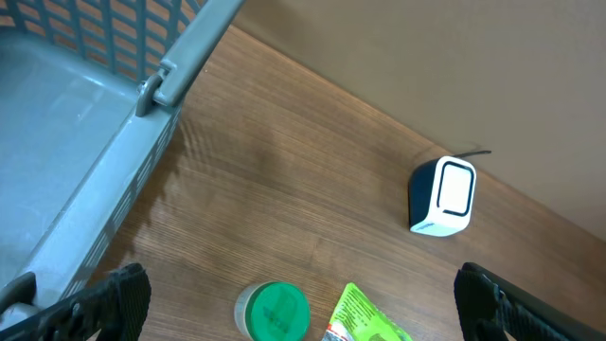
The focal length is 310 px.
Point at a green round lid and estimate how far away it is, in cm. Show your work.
Position in the image: (278, 314)
Endpoints: (245, 311), (310, 311)
Span in pixels = 310 - 245 = 65 px
Real span: about 6.9 cm
Depth = focal length * real span / span in pixels = 310 * 6.9 / 65 = 32.9 cm
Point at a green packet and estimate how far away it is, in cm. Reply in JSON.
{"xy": [358, 323], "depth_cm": 41.4}
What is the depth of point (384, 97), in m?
0.563
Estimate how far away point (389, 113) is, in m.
0.594
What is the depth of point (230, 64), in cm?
49.7
